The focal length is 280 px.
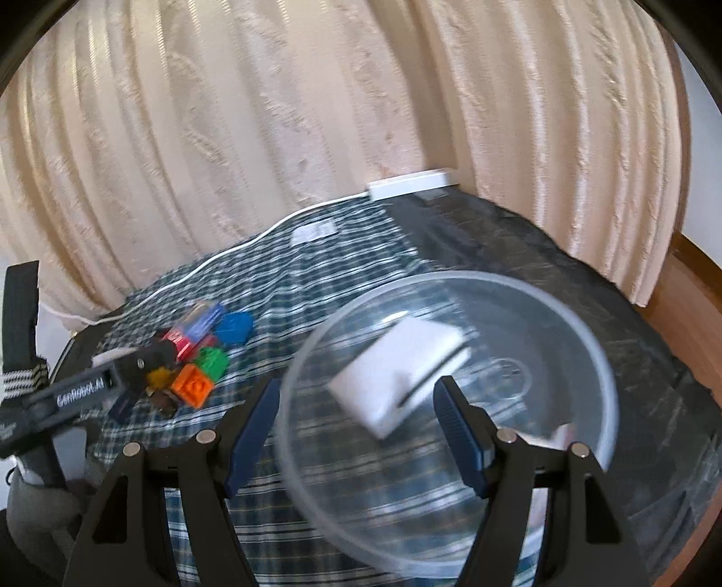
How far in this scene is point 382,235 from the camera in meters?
0.393

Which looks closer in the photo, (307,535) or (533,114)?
(307,535)

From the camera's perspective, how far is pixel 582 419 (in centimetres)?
12.0

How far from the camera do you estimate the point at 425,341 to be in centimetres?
19.0

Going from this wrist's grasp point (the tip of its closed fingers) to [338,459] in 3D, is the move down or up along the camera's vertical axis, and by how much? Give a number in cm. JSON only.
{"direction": "down", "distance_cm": 6.7}

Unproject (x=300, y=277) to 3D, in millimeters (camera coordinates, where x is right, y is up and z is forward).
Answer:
(-75, 42, 363)

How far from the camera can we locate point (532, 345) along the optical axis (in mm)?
189

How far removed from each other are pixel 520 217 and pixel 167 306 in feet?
1.994

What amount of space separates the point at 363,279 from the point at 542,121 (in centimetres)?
47.4

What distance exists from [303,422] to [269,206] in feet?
1.474

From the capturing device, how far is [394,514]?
0.131 m

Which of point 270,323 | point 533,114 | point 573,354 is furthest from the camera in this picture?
point 533,114

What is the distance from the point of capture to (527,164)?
424mm

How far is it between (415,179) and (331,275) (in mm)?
299

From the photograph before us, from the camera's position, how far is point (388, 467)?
0.515ft

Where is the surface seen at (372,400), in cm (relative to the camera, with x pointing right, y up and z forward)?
(1.0, -5.7, 16.4)

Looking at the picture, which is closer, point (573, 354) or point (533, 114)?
point (573, 354)

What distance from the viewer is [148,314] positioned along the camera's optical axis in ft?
1.413

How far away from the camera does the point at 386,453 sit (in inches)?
6.50

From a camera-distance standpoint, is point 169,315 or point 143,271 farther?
point 143,271

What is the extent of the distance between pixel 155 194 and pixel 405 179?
0.501 metres

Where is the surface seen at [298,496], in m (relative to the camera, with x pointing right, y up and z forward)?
(-0.031, -0.103, 0.124)

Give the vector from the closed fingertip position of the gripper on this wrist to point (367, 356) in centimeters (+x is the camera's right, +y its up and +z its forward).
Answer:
(0.7, 0.3, 6.7)

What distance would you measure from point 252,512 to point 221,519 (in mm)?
149

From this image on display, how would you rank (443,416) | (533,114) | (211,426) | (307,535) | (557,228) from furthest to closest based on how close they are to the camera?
(557,228) > (533,114) > (211,426) > (307,535) > (443,416)

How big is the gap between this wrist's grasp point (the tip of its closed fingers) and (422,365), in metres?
0.060

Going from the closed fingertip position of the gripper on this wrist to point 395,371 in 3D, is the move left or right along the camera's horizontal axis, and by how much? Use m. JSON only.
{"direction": "right", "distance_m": 0.025}
